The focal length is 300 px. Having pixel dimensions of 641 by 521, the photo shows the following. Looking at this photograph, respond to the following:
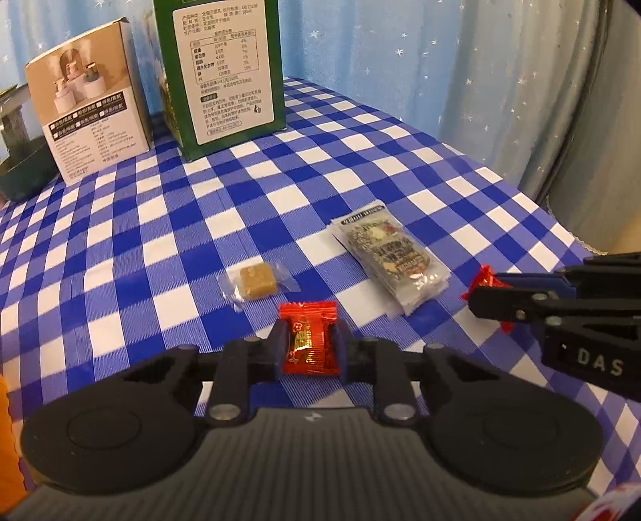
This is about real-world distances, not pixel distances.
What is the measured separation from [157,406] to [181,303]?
0.441 ft

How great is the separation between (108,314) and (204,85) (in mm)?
227

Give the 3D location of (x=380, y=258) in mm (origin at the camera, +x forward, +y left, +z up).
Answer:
(183, -42, -3)

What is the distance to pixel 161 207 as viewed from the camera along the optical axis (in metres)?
0.244

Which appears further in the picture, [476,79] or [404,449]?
[476,79]

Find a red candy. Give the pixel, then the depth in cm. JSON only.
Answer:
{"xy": [307, 339], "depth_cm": 14.0}

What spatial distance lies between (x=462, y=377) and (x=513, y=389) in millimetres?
20

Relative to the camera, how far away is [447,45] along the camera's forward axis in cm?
59.8

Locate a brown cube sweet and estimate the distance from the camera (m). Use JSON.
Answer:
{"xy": [257, 283], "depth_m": 0.183}

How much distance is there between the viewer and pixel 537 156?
842 mm

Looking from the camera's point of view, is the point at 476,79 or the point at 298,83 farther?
the point at 476,79

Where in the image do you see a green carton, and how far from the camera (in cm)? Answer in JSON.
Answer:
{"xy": [224, 72], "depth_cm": 25.3}

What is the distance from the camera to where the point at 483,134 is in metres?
0.761

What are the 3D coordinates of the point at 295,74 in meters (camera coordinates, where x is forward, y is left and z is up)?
(0.584, 0.038, 0.400)

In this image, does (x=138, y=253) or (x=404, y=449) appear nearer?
(x=404, y=449)

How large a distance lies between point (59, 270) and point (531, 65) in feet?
3.626

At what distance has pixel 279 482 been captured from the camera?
4.0 cm

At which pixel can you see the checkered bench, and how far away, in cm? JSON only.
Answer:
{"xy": [120, 249], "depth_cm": 21.1}

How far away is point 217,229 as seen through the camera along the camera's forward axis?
22.5cm

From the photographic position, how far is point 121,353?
0.154m

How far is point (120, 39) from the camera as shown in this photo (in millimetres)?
216
